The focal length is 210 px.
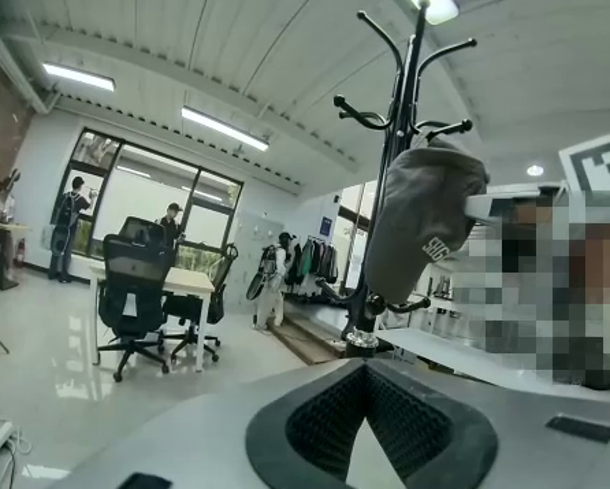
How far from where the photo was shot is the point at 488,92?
1107 millimetres

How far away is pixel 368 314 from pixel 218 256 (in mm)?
4216

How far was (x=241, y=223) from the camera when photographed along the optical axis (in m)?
3.917

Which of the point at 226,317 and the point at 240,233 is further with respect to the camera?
the point at 240,233

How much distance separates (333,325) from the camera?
3257 millimetres

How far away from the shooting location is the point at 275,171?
168.04 inches

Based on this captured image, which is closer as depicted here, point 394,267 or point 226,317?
point 394,267

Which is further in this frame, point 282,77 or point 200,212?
point 200,212

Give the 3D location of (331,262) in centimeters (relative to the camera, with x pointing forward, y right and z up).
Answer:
(427.6, 54.7, -37.0)

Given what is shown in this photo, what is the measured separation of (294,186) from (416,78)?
4269 millimetres

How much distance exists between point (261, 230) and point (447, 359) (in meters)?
3.667

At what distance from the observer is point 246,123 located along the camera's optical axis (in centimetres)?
274.1

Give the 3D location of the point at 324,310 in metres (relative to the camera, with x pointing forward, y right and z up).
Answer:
(4.172, 0.382, -1.370)

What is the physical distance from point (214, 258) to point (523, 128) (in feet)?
16.305

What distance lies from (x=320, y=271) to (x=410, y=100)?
4.048m

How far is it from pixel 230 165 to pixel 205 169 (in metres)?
0.471

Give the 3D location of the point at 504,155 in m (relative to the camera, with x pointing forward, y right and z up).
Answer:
(1.391, 1.921, 0.977)

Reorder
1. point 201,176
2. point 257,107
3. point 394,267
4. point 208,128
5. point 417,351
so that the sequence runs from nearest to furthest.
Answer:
1. point 394,267
2. point 417,351
3. point 257,107
4. point 208,128
5. point 201,176

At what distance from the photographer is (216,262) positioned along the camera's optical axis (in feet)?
13.357

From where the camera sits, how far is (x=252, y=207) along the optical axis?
4.071 meters

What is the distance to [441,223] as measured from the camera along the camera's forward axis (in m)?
0.198

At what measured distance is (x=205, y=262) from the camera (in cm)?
398.9

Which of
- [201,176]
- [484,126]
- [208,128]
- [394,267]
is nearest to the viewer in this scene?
[394,267]
